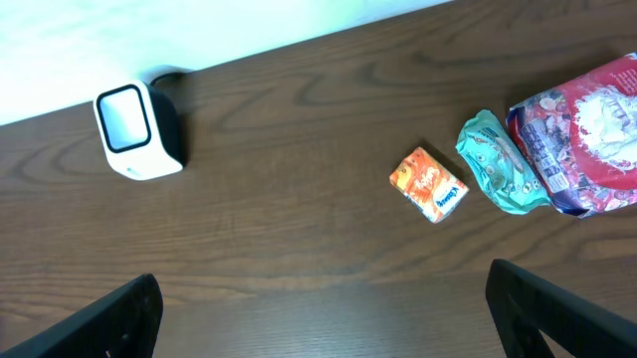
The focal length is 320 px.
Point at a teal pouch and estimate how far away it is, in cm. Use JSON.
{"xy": [512, 187], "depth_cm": 32.7}
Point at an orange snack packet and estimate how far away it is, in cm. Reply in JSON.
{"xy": [421, 178], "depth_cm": 36.3}
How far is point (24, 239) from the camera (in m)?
0.53
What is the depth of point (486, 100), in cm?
39.6
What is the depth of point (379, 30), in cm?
45.5
